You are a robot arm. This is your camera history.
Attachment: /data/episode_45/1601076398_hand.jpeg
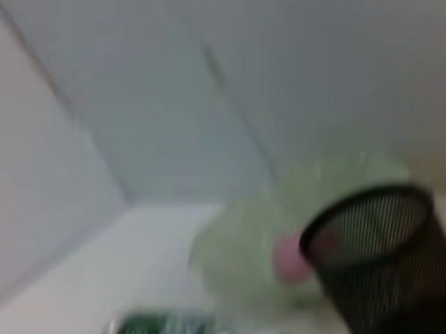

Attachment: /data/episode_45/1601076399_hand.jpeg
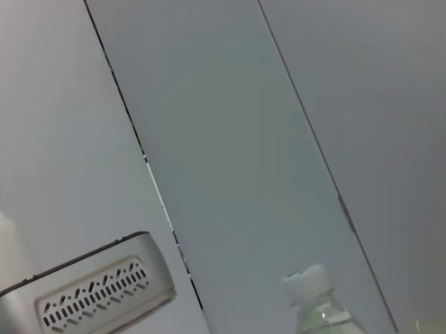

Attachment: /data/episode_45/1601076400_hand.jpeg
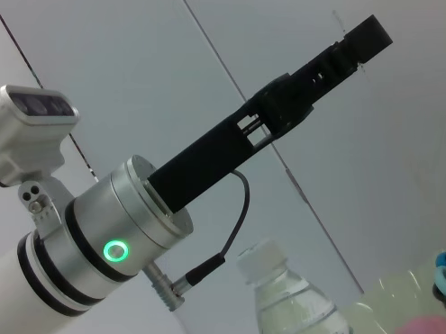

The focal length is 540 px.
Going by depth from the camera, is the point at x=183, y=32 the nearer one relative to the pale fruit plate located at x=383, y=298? Nope.
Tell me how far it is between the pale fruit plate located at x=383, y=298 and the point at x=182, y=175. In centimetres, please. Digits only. 36.3
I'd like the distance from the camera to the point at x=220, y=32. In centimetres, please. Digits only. 65.4
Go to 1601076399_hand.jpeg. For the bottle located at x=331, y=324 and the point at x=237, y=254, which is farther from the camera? point at x=237, y=254
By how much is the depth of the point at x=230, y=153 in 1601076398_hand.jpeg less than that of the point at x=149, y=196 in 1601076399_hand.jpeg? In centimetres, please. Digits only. 27.7
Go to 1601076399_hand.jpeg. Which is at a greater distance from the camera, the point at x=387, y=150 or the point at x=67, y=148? point at x=67, y=148
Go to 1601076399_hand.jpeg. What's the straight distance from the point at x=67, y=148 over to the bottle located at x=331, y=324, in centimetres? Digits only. 66.0
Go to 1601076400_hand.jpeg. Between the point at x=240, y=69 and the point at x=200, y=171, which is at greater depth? point at x=240, y=69
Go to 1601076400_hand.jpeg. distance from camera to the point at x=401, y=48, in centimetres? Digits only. 51.4
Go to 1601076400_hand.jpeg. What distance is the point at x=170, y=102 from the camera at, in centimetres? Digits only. 75.9
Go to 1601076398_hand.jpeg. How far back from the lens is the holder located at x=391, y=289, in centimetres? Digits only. 29.2
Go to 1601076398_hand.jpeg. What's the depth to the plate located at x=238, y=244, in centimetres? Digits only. 54.3
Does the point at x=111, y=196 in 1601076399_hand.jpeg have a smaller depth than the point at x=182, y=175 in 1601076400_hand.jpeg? Nope.
